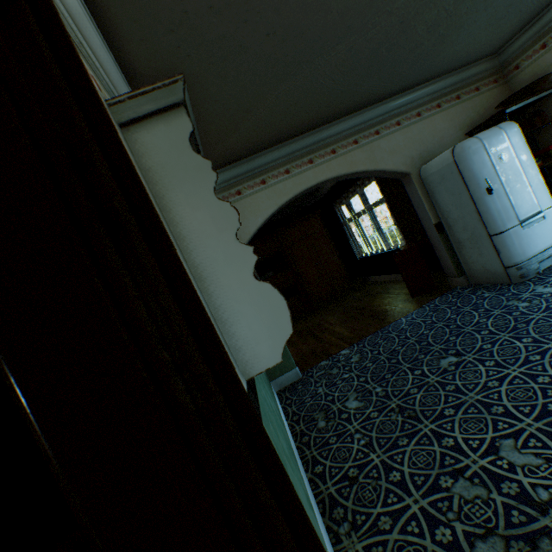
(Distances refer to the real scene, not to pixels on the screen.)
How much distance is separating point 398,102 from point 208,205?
4384mm

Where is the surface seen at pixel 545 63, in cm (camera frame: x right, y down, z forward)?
(409, -323, 419)

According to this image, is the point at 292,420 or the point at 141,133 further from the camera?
the point at 292,420

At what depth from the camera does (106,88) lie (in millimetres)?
1625

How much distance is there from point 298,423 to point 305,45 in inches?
142

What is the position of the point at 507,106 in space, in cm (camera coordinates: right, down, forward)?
(364, -266, 434)

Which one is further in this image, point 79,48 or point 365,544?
point 365,544

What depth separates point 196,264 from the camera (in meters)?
1.47

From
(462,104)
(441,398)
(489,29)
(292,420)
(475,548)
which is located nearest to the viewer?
(475,548)

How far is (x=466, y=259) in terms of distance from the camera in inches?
170

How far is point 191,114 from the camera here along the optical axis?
1.65 meters

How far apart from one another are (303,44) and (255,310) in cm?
233

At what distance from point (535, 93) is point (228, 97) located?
465cm

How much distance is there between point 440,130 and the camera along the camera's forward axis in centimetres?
454

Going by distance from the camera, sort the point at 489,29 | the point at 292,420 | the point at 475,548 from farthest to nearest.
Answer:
the point at 489,29 → the point at 292,420 → the point at 475,548

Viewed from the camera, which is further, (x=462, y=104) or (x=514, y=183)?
(x=462, y=104)

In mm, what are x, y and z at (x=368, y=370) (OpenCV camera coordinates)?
(1123, 1144, 3342)

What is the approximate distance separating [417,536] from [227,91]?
11.1 ft

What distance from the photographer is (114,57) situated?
66.9 inches

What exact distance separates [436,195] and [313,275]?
422cm

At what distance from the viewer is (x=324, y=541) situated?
1.49 m

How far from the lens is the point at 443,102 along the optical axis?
457 cm

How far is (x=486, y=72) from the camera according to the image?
466 cm
